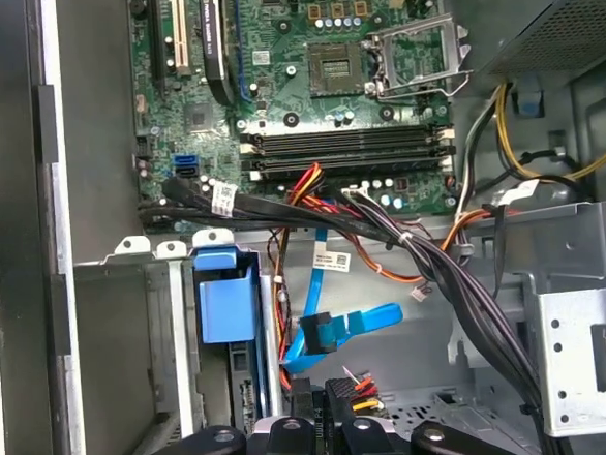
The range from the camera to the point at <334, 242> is 28 centimeters.
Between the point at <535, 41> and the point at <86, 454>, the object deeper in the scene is the point at <535, 41>.
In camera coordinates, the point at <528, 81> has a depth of 32 centimeters.
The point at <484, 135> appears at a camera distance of 33 centimeters.
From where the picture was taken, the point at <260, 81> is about 32 centimeters away.
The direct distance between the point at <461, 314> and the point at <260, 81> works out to 22 centimeters.
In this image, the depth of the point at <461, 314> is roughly 22 centimeters.
